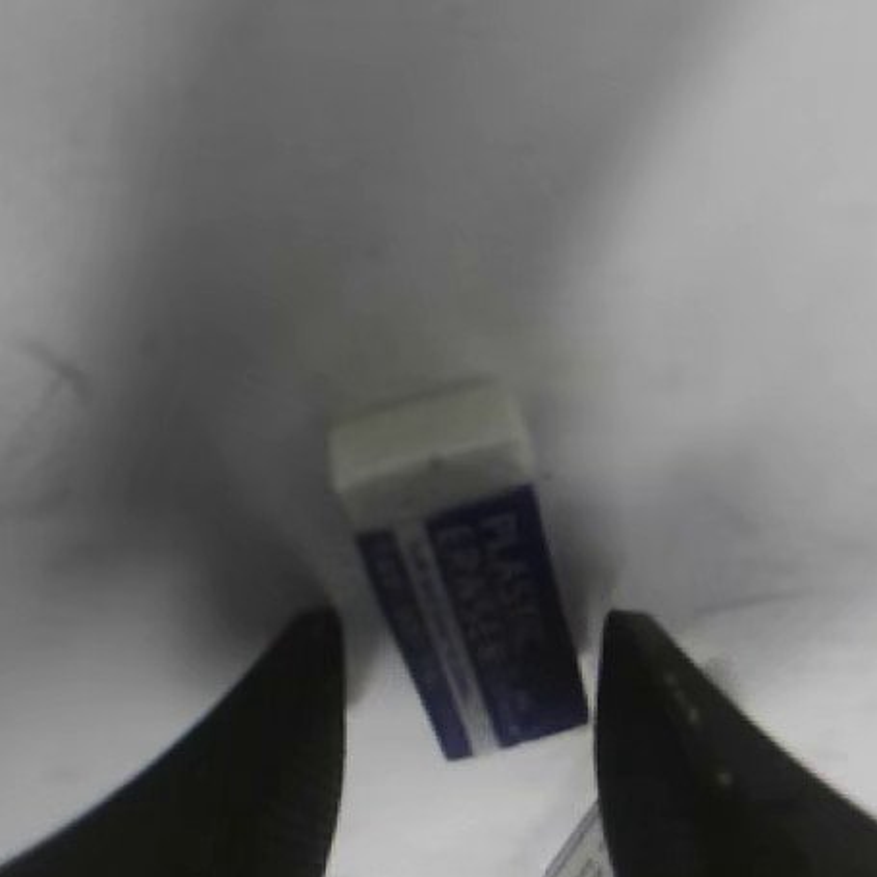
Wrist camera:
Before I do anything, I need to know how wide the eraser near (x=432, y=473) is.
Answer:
2.0 centimeters, roughly.
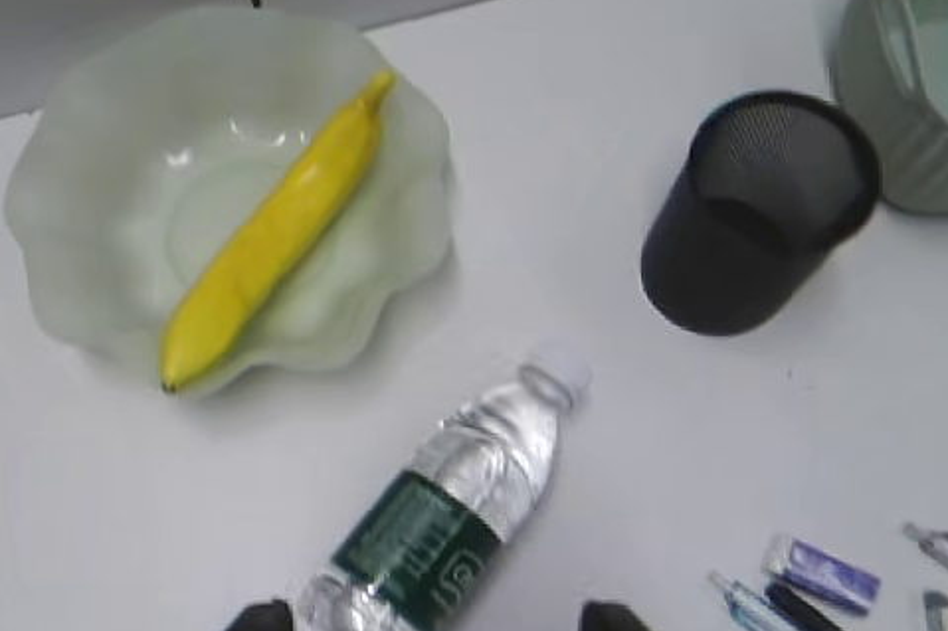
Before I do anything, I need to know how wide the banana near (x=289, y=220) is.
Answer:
3.1 centimeters, roughly.
